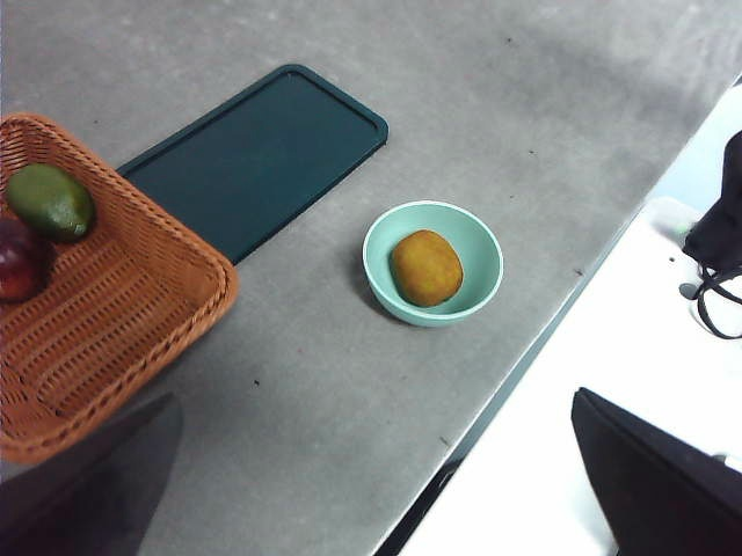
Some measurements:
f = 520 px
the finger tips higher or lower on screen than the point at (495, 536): higher
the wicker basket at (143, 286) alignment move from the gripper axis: 20.5 centimetres to the left, 9.5 centimetres down
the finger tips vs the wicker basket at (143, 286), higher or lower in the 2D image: lower
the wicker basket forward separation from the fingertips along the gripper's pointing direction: 31.9 centimetres
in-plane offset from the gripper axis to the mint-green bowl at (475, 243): 8.5 centimetres to the right, 6.5 centimetres down
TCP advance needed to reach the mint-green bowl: 34.9 centimetres
